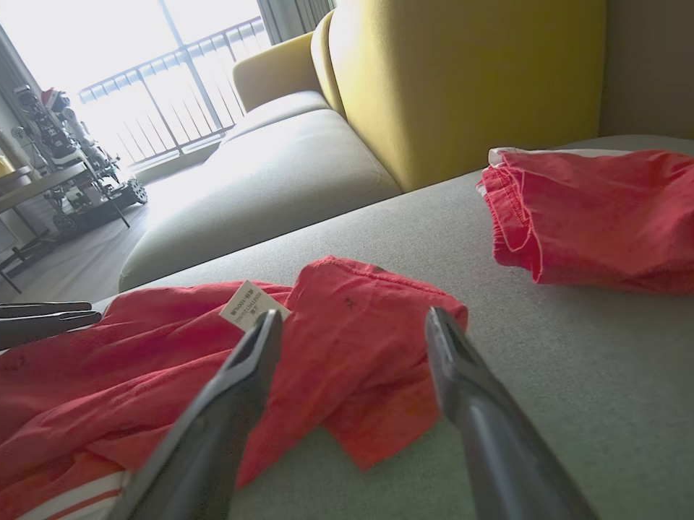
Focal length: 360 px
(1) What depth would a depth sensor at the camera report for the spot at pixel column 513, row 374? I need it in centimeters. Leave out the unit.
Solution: 18.7
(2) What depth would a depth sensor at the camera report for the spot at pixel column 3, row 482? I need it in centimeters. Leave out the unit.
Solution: 18.8
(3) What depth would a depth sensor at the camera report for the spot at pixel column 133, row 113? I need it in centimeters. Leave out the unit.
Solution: 305.6
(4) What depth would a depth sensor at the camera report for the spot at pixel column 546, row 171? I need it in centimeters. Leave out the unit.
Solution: 25.1
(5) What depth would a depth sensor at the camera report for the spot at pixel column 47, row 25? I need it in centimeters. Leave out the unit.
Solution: 262.0
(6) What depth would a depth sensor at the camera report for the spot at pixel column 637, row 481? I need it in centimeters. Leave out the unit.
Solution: 13.7
